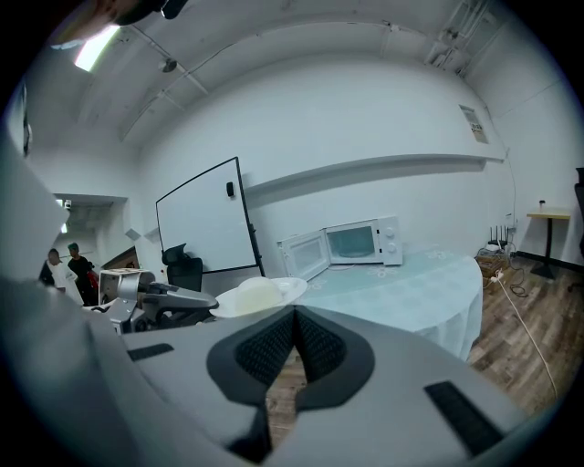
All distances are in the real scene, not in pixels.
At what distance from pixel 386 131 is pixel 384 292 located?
4.429 feet

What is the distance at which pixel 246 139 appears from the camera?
114.2 centimetres

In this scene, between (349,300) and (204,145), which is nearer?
(349,300)

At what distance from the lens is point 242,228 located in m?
1.049

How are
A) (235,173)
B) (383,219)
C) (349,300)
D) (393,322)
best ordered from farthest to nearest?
(235,173) > (383,219) > (349,300) > (393,322)

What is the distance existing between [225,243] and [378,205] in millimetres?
1398

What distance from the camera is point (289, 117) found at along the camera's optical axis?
1067 millimetres

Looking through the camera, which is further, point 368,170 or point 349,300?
point 368,170

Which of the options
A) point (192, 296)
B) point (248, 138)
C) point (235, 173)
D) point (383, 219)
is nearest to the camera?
point (192, 296)

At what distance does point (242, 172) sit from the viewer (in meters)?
1.170

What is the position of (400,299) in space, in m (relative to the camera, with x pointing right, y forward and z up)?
(0.354, 0.365, -0.218)

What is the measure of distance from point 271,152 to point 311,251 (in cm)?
93.7

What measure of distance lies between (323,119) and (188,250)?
178.8 cm

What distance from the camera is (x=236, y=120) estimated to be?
1148 mm

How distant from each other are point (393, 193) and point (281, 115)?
1310 mm

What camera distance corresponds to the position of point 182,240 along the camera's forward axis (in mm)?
1178

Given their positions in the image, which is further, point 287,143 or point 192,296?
point 287,143

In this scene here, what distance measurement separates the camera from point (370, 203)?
116.5cm

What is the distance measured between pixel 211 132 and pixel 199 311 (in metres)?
1.803

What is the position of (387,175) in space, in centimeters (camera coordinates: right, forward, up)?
(90.3, 111.7, 56.3)

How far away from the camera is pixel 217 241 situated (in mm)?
1096

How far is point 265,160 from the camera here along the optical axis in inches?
44.38

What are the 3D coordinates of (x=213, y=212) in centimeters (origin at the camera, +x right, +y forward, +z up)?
(-68.4, 108.6, 18.2)
